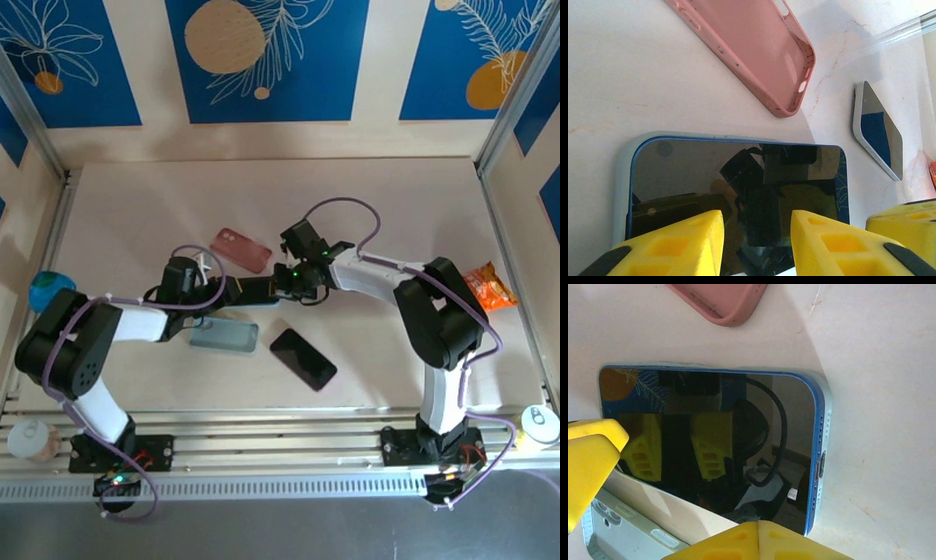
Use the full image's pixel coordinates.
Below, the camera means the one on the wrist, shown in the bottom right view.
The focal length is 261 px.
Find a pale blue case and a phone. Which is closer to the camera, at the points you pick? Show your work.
Pale blue case: pixel (617, 538), depth ≈ 21.3 cm
Phone: pixel (710, 442), depth ≈ 13.1 cm
Comparison: 13.1 < 21.3
Closer to the camera: phone
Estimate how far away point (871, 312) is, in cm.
9.2
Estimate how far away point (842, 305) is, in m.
0.096
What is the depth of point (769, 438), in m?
0.113
